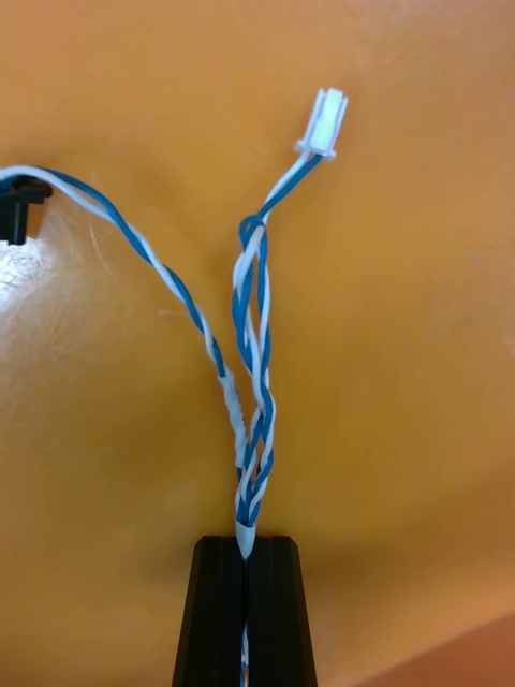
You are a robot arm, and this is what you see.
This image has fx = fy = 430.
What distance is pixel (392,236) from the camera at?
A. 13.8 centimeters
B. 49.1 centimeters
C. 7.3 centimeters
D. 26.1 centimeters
C
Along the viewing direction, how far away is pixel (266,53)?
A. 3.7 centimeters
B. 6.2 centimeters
B
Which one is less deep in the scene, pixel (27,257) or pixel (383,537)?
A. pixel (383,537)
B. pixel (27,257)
B
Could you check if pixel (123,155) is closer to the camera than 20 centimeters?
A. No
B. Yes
B
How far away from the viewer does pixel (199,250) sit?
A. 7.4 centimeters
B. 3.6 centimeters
A
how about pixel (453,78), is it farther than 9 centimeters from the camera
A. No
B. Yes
A
